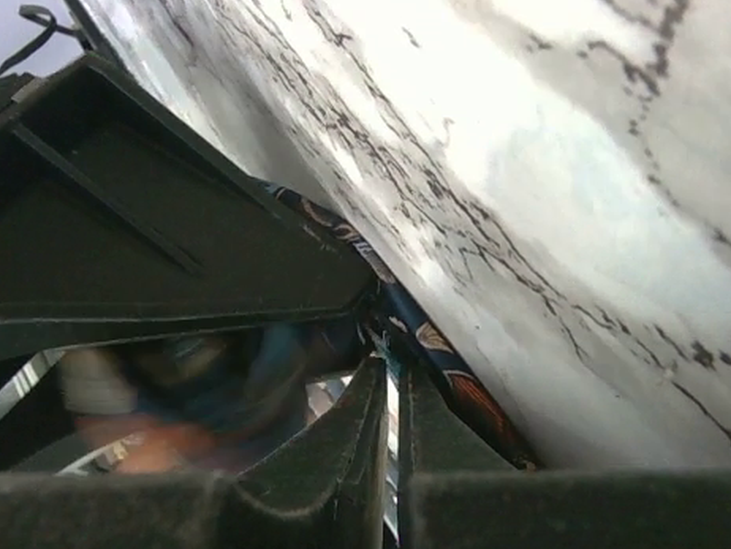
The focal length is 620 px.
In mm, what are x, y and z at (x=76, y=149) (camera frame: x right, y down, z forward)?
(-69, -30, 155)

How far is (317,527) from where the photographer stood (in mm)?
53

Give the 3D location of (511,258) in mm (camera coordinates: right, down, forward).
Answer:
(19, -2, 79)

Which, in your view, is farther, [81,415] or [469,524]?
[81,415]

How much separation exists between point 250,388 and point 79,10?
1.764 feet

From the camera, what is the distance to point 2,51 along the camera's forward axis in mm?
800

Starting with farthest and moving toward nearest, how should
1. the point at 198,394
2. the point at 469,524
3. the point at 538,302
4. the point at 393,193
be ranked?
the point at 198,394 → the point at 393,193 → the point at 538,302 → the point at 469,524

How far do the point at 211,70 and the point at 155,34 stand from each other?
0.075 meters

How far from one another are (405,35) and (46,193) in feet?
0.365

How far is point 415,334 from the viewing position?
134 mm

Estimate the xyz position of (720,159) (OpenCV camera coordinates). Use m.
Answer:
(0.025, -0.008, 0.041)

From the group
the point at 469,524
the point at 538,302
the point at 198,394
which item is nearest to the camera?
the point at 469,524

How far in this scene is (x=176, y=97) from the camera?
31.0 cm

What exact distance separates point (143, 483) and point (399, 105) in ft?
0.203

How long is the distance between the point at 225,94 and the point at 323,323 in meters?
0.085

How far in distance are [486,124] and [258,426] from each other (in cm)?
9.7

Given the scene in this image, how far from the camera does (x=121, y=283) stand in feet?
0.463

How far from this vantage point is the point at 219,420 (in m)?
0.140

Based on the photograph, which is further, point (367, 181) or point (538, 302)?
point (367, 181)

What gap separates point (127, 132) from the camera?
0.160 meters

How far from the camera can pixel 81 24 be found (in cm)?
57.4

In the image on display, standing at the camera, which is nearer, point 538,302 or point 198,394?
point 538,302

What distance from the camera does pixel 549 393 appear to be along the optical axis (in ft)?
0.301
